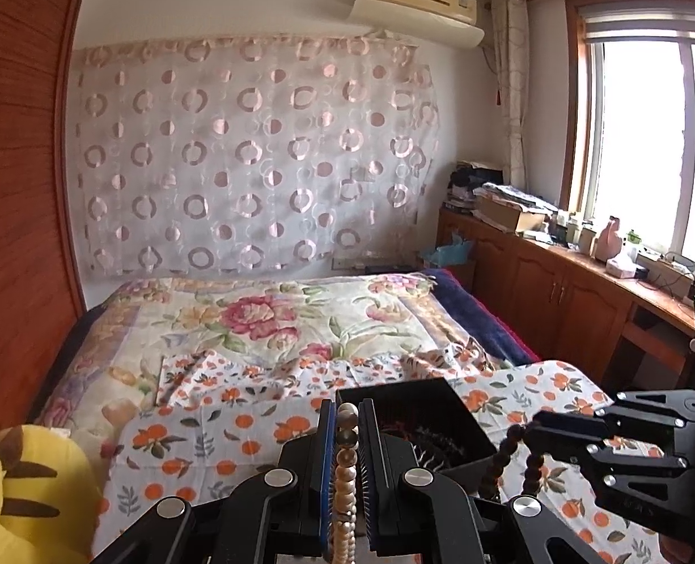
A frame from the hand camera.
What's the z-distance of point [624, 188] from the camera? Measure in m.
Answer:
1.43
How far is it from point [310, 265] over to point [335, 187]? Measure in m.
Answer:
0.53
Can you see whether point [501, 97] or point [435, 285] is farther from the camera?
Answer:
point [501, 97]
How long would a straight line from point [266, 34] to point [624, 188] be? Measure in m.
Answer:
2.20
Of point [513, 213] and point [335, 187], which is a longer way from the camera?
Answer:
point [335, 187]
